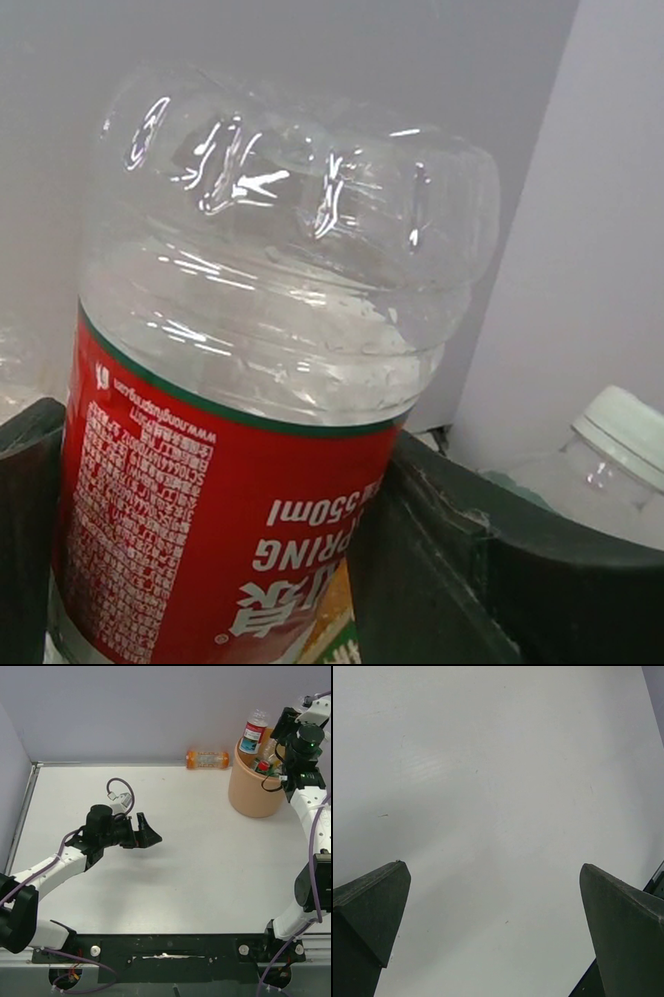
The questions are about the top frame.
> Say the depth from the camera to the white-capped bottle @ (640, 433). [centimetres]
19.0 cm
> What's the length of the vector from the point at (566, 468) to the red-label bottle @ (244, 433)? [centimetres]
14.4 cm
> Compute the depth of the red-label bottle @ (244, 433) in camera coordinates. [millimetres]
82 mm
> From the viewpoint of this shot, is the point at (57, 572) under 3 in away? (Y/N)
N
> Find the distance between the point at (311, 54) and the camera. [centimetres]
36.4 cm
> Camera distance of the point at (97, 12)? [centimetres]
30.8 cm
